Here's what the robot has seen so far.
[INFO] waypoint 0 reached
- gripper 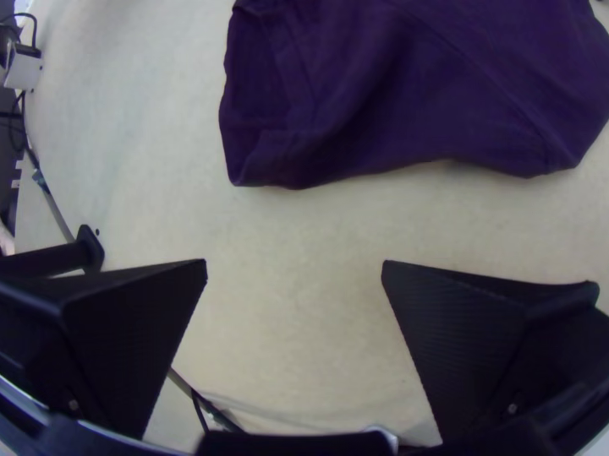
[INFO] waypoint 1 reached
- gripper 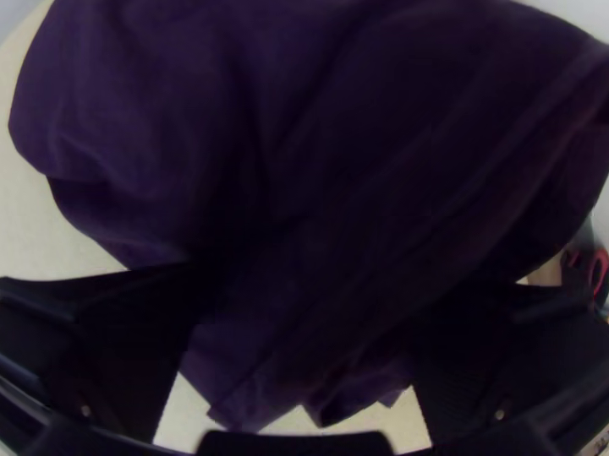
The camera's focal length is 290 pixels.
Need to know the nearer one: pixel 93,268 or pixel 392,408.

Pixel 93,268 is in front.

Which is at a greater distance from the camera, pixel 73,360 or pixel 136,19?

Pixel 136,19 is farther.

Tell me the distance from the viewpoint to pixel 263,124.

Close to 96 millimeters.

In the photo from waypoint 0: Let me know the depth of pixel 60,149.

The depth is 241 millimeters.

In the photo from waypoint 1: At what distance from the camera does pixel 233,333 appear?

That's 103 millimeters.

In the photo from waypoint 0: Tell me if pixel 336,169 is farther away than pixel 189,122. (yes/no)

no

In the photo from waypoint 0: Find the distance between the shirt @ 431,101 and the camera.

It's 137 millimeters away.

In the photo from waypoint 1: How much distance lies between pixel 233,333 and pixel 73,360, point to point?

Around 67 millimeters, point to point.

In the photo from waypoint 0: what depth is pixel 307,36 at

Approximately 146 millimeters.

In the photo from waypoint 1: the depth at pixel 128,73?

Around 90 millimeters.

